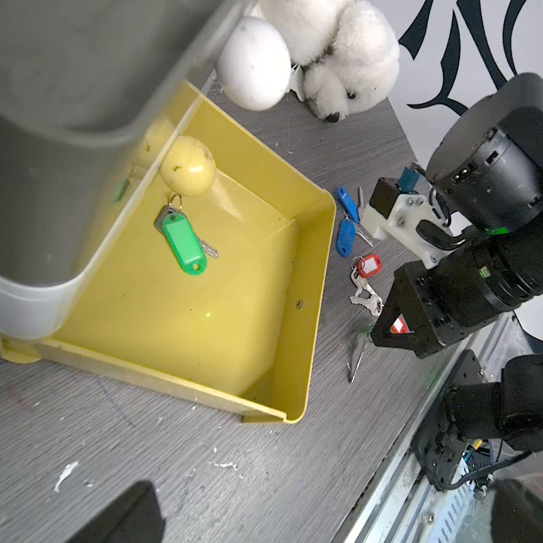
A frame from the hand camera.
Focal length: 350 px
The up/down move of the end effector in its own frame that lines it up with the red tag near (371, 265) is 73 mm down.
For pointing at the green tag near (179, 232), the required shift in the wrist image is up.
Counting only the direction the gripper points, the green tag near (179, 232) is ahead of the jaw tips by 206 mm.
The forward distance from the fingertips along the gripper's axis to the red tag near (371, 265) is 355 mm.
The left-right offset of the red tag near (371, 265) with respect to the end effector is 65 mm right.
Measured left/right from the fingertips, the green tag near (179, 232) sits 110 mm left.
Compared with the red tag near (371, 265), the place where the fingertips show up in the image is lower.
